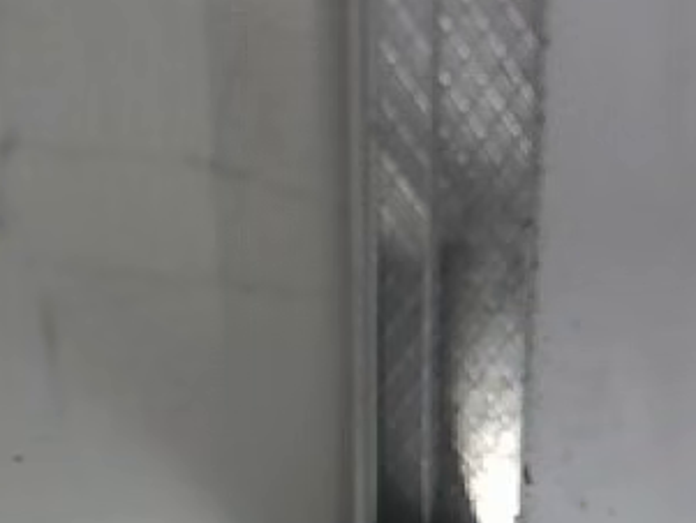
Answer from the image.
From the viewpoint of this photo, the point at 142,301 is 11.3 cm away.
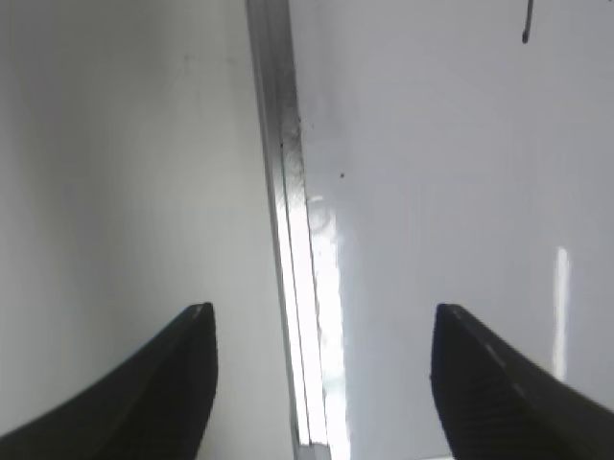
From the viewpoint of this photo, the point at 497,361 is 8.8 cm away.
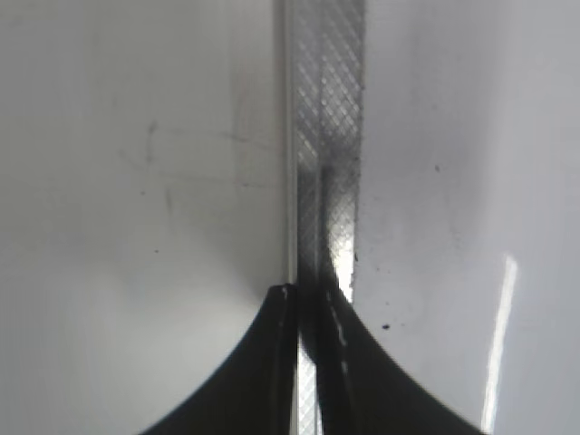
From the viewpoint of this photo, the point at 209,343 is 12.8 cm away.
